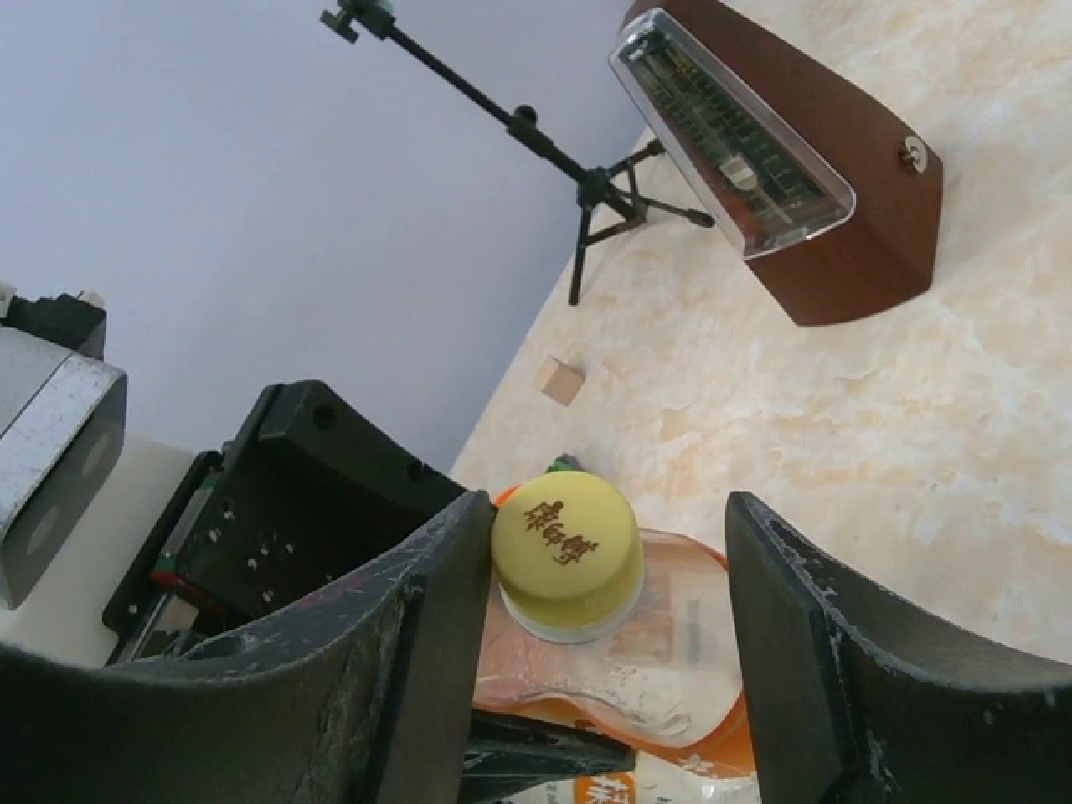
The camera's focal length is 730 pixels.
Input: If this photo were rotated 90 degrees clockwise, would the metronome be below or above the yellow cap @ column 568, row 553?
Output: below
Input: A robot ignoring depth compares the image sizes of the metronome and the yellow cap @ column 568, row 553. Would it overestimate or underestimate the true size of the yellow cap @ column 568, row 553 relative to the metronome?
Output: overestimate
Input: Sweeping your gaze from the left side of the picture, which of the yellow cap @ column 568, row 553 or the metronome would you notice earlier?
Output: the yellow cap
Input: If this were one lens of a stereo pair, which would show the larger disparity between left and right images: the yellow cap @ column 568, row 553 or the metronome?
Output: the yellow cap
